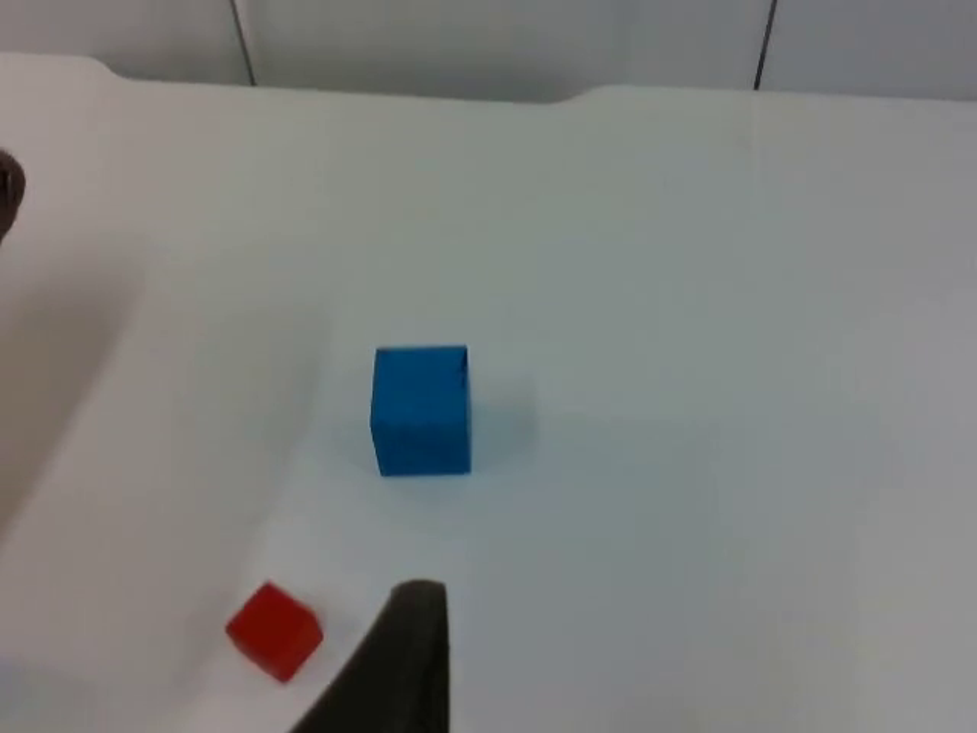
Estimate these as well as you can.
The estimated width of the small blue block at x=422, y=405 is 2 in.
